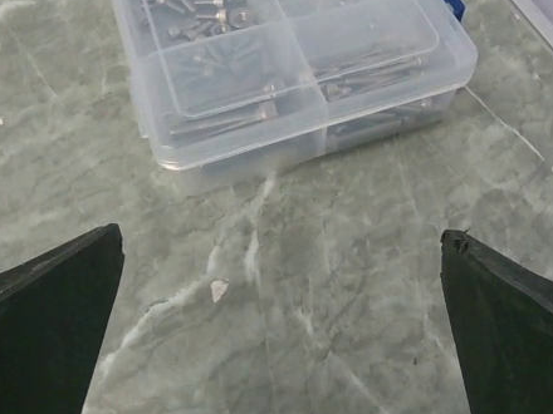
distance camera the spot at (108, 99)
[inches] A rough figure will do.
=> 10 inches.
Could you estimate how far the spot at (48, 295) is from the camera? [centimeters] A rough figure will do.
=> 11 centimeters.
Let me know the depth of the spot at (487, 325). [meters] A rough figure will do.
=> 0.11 meters.
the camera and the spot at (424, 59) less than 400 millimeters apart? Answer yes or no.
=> Yes.
